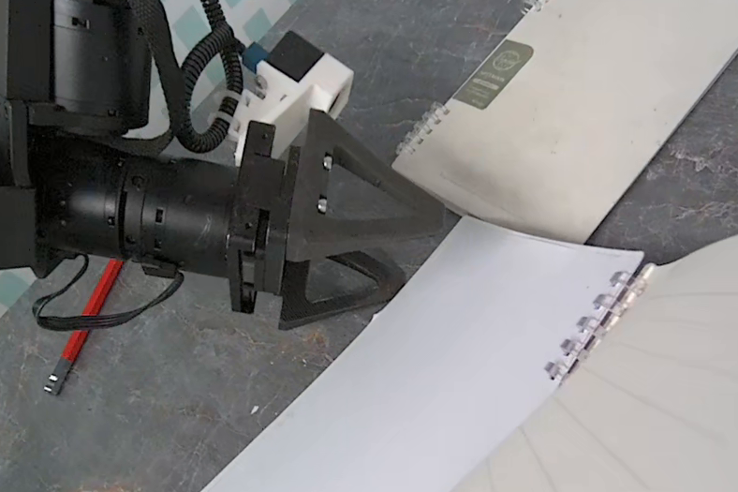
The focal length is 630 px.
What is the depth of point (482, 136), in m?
0.44
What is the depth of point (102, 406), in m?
0.47
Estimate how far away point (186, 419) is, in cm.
42.8
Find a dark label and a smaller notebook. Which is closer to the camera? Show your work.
Dark label: pixel (513, 53), depth ~ 46.7 cm
Smaller notebook: pixel (532, 151), depth ~ 41.6 cm
Depths: 41.6 < 46.7
Closer to the camera: smaller notebook
